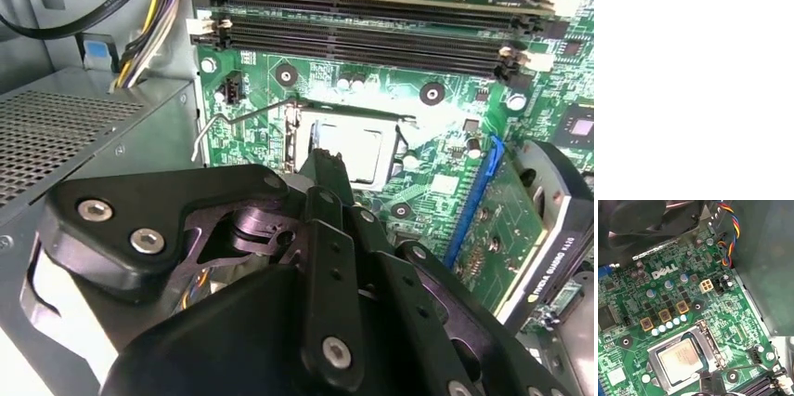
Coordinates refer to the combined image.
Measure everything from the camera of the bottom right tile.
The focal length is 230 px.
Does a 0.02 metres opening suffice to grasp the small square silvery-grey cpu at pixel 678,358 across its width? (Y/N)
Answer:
N
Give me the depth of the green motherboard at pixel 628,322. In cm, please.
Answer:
Roughly 21.0 centimetres.
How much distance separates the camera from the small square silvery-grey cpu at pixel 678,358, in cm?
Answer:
Roughly 20.9 centimetres.
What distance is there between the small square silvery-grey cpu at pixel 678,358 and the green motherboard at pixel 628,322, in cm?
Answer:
Close to 5.7 centimetres.
